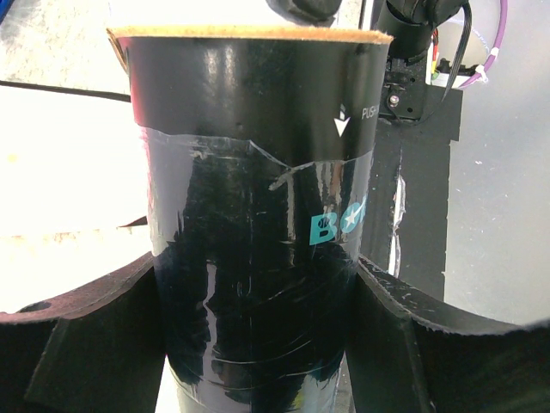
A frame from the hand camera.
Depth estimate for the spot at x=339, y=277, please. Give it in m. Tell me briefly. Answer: The spot at x=339, y=277 sits 0.09 m from the camera.
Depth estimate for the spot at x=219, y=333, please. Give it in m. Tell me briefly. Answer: The spot at x=219, y=333 sits 0.09 m from the camera.
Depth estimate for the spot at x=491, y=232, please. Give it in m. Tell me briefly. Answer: The spot at x=491, y=232 sits 0.34 m from the camera.
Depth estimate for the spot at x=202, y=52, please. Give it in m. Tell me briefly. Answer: The spot at x=202, y=52 sits 0.06 m from the camera.
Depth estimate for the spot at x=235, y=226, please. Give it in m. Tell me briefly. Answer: The spot at x=235, y=226 sits 0.08 m from the camera.
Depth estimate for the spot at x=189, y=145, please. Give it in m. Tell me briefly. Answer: The spot at x=189, y=145 sits 0.07 m from the camera.
